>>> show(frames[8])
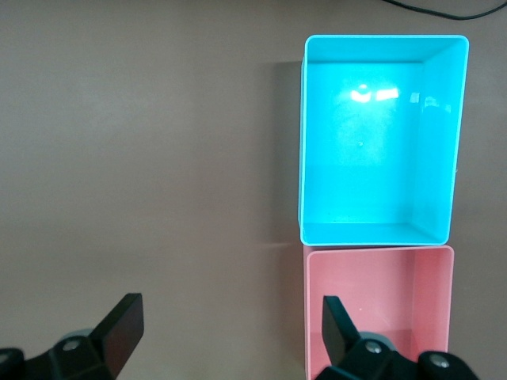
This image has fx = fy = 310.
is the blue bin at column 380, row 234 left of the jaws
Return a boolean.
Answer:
False
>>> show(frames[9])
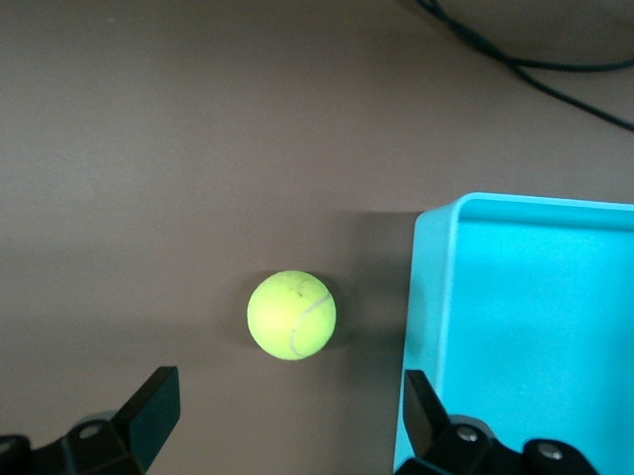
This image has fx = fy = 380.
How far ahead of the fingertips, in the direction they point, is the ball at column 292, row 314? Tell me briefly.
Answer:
Approximately 9.8 cm.
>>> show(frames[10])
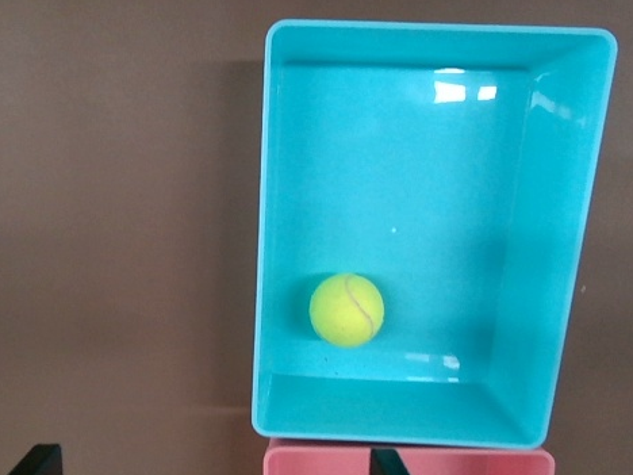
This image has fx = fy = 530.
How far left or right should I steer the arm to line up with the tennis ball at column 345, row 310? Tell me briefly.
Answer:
9.0 cm right, more or less.
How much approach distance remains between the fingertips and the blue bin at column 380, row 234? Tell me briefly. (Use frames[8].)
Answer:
Roughly 36.0 cm ahead of the tips.
